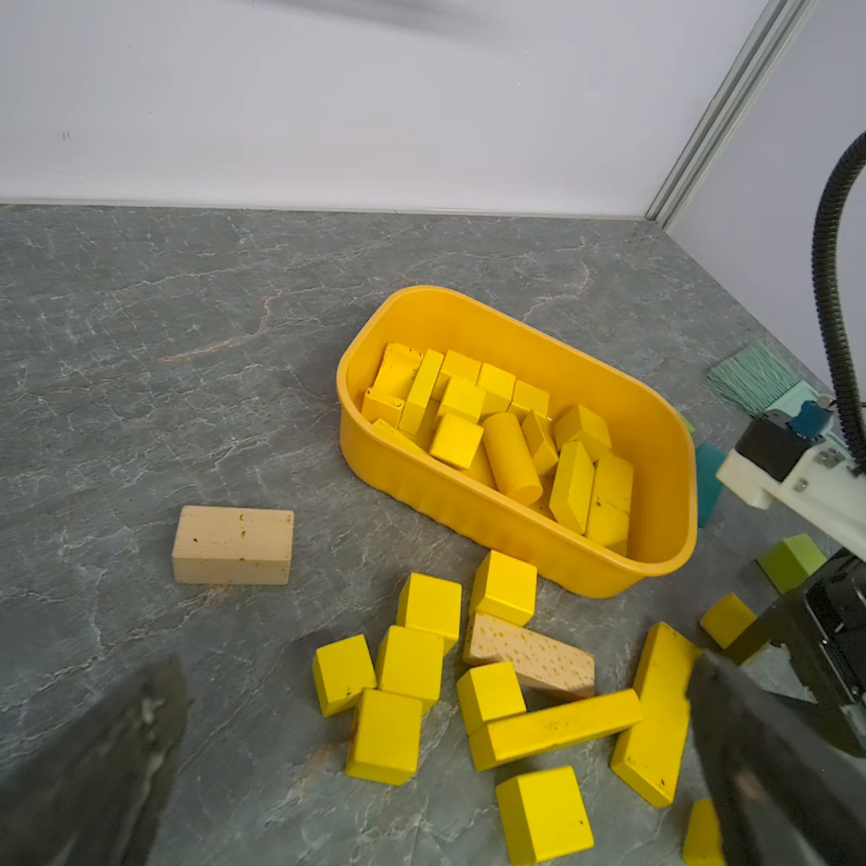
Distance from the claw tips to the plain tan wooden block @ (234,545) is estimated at 206 mm.
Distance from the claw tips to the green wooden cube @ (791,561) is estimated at 403 mm.
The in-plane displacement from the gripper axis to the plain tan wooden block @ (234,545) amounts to 99 mm left and 101 mm down.
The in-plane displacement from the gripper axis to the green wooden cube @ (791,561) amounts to 274 mm right and 186 mm down.
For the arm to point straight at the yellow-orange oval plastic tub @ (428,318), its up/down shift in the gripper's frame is 46 mm down.
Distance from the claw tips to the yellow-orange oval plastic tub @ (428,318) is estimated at 342 mm.
